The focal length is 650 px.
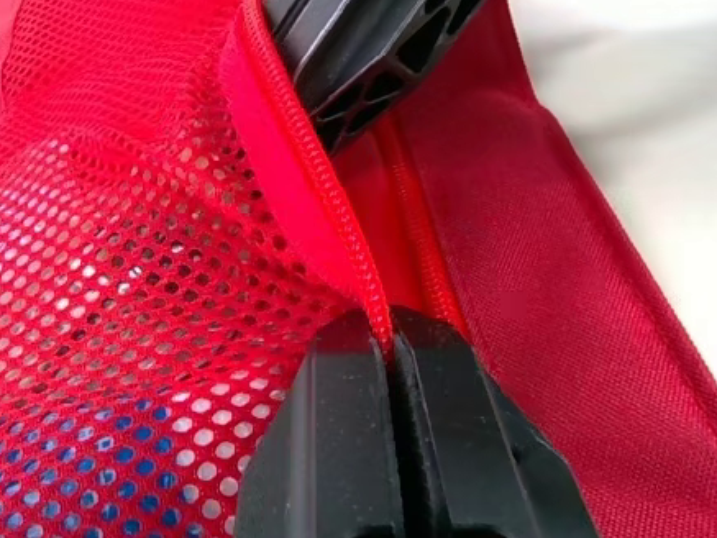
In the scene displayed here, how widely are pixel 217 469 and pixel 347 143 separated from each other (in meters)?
0.060

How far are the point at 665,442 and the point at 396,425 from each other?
0.054 meters

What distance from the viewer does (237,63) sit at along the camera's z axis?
114 millimetres

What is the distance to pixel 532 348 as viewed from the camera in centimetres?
11.4

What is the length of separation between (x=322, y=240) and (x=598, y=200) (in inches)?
2.41

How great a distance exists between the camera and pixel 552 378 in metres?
0.111

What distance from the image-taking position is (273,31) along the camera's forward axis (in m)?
0.108

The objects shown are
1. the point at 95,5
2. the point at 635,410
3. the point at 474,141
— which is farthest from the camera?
the point at 95,5

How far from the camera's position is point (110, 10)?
0.181 m

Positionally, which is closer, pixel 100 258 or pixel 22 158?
pixel 100 258

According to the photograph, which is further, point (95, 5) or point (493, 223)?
point (95, 5)

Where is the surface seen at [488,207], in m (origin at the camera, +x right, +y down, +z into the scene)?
(0.026, -0.012, 0.134)

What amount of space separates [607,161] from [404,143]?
0.042 m

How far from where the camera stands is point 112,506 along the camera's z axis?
0.305 feet

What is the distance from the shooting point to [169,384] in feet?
0.332

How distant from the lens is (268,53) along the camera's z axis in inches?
4.10

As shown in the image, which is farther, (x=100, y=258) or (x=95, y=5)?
(x=95, y=5)

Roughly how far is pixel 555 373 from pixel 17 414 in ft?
0.301

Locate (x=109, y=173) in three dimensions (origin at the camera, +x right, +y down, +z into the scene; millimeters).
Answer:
(-51, -20, 129)

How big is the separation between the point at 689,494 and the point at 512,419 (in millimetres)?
49

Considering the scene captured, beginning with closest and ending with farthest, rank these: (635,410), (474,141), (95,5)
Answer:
(635,410), (474,141), (95,5)

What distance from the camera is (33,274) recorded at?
0.119 meters

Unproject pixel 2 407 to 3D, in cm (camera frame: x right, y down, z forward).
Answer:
(-6.2, 2.4, 10.7)
